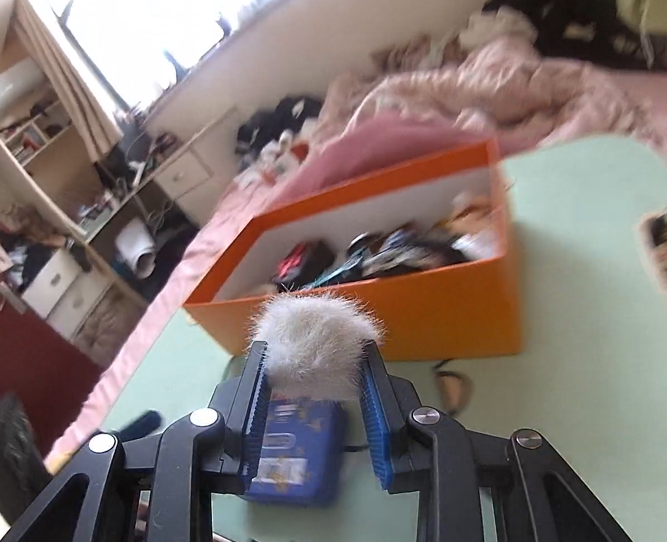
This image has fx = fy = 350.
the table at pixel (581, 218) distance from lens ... 19.6 cm
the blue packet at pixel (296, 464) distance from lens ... 15.2 cm
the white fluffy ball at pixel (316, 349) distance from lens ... 10.3 cm
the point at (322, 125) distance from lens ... 114.6 cm
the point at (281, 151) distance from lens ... 123.0 cm
